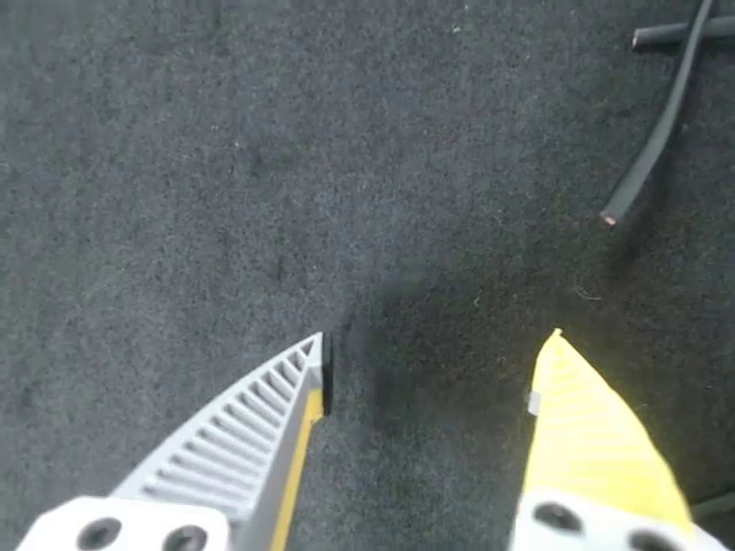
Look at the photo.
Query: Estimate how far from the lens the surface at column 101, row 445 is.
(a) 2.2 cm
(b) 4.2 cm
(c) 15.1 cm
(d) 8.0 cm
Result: (c) 15.1 cm
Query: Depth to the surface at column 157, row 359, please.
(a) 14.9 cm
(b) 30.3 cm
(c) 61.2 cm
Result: (a) 14.9 cm
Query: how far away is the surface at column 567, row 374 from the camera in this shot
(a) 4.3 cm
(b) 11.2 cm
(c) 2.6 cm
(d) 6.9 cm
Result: (b) 11.2 cm
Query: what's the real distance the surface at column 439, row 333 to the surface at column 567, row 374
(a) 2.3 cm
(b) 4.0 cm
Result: (b) 4.0 cm
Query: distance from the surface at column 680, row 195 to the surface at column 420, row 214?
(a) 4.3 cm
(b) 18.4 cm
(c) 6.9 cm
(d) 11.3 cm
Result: (c) 6.9 cm
